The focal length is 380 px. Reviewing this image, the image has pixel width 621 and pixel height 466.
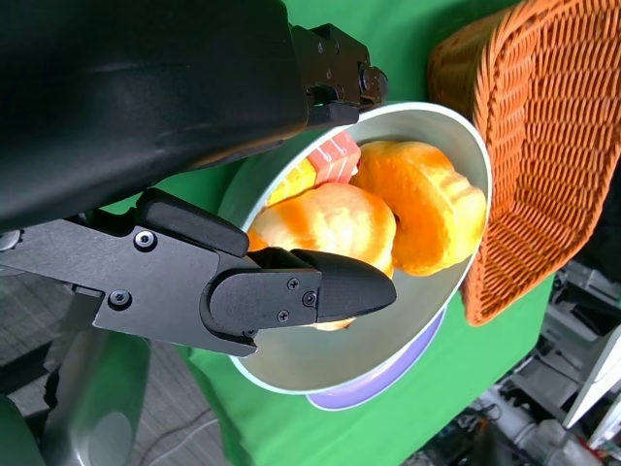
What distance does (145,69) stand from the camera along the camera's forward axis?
0.07 meters

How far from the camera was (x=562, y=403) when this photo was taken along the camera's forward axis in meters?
3.34

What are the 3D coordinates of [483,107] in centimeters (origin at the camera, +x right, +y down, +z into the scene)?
(10.4, -8.0, 23.8)

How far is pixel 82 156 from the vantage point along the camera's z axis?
6.5 cm

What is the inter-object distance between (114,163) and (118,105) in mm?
10

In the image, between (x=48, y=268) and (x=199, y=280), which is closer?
(x=48, y=268)

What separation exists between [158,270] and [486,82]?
0.22 meters

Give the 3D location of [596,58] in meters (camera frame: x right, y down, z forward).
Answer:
(0.244, -0.153, 0.329)

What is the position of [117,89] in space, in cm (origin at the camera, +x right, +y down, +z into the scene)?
(-3.5, -2.5, 6.7)

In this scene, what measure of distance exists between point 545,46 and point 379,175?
239mm

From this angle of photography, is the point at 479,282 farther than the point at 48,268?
Yes

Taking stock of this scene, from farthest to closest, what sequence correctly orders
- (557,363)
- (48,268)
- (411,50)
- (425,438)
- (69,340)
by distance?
1. (557,363)
2. (425,438)
3. (69,340)
4. (411,50)
5. (48,268)

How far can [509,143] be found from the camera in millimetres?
394

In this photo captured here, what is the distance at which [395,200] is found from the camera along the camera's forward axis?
0.25m

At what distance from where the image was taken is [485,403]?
289.5 centimetres

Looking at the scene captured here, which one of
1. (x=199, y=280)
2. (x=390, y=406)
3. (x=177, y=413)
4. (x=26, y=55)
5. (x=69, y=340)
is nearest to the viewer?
(x=26, y=55)

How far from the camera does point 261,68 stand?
90 mm

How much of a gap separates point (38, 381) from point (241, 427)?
0.75 m

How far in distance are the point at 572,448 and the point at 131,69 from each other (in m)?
3.25

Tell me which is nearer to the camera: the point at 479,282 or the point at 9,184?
the point at 9,184

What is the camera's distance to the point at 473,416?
2.87 meters

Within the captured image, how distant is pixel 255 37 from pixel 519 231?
446mm

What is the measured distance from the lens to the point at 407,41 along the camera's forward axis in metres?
0.29
